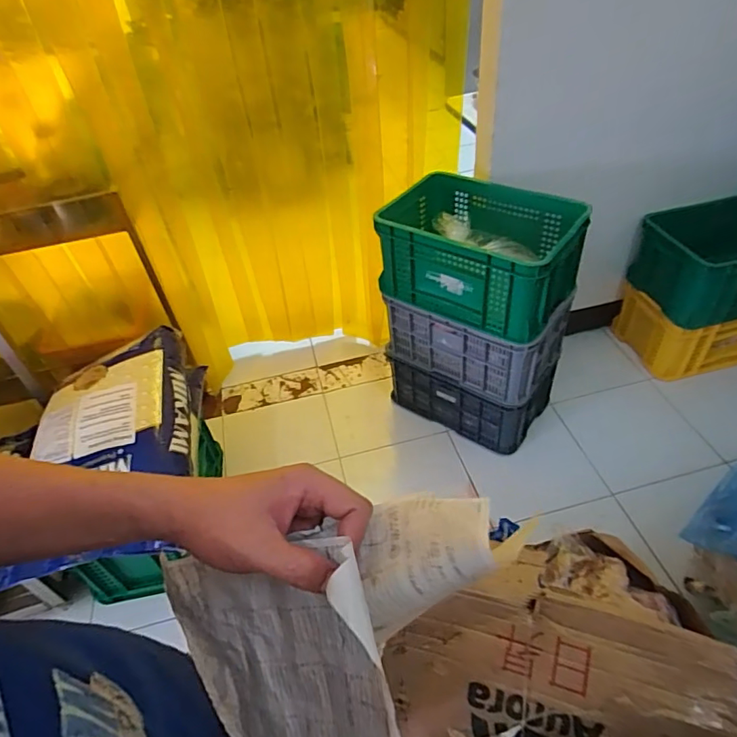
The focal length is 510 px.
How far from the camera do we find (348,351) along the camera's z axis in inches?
79.93

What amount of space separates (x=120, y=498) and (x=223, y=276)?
1.847 m

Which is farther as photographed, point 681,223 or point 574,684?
point 681,223

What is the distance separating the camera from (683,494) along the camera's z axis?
4.804 feet

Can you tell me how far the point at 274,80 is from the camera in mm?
1412

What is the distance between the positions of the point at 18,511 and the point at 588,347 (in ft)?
6.110

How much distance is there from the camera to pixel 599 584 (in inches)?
38.96

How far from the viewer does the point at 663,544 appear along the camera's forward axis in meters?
1.393

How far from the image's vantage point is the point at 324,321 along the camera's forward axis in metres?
2.094

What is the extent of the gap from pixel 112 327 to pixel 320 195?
0.928 m

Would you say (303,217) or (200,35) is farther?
(303,217)

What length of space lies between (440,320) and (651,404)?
0.809m

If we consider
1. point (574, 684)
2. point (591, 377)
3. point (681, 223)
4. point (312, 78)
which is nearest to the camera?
point (574, 684)

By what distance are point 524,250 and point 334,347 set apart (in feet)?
2.873

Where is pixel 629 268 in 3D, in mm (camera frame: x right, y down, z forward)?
(885, -339, 1741)

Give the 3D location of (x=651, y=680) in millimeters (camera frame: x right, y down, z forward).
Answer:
(445, 491, 808)

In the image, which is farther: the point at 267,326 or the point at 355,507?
the point at 267,326

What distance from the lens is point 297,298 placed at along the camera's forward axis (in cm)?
212.8

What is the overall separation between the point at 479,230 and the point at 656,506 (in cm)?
93.1

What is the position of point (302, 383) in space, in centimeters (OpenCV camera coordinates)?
(-24.8, 5.7, 193.1)

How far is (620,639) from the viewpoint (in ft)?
2.755

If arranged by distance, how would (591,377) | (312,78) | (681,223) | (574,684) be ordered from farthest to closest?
(591,377)
(681,223)
(312,78)
(574,684)

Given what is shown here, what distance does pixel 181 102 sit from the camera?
1.475 metres
